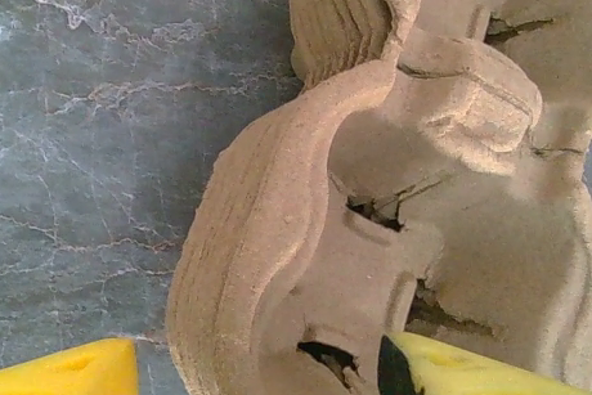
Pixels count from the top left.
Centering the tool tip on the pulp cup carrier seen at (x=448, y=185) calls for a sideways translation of 5.5 centimeters to the right.
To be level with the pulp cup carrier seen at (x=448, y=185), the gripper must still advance 6.1 centimeters.
